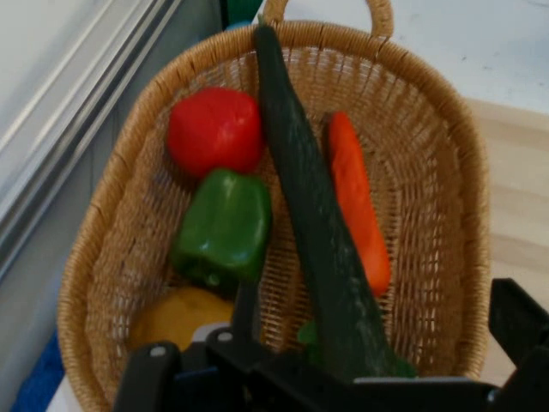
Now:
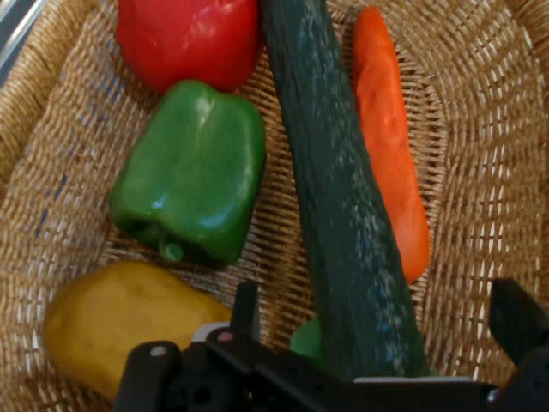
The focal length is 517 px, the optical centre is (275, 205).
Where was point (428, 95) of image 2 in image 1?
[385, 168]
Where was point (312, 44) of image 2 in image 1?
[298, 139]
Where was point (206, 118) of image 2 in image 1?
[231, 190]
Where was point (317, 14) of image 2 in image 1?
[299, 121]
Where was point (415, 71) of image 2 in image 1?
[375, 152]
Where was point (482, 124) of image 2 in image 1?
[425, 184]
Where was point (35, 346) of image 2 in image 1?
[119, 354]
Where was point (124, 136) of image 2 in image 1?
[173, 209]
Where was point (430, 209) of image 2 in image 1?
[393, 245]
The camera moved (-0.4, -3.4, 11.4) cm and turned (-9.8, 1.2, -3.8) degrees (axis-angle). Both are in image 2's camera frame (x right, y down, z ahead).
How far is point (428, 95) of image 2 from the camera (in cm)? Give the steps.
Same point in image 1: (385, 168)
Lens distortion: small
Without the rotation = (385, 168) rotated by (9.8, -1.2, 3.8) degrees = (382, 85)
Parallax in x = 382 - 428 = -46 px
Pixels from centre = 382 - 275 = 107 px
Depth = (focal length · move right - pixels from centre · move ahead) / parallax = (517 · (-0.4) - 107 · 11.4) / (-46) = (-206.8 - 1219.8) / (-46) = -1426.6 / (-46) = 31.0 cm
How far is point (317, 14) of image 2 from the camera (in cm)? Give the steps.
Same point in image 1: (299, 121)
Lens distortion: small
Without the rotation = (299, 121) rotated by (9.8, -1.2, 3.8) degrees = (298, 28)
Parallax in x = 298 - 317 = -19 px
Pixels from centre = 298 - 275 = 23 px
Depth = (focal length · move right - pixels from centre · move ahead) / parallax = (517 · (-0.4) - 23 · 11.4) / (-19) = (-206.8 - 262.2) / (-19) = -469 / (-19) = 24.7 cm
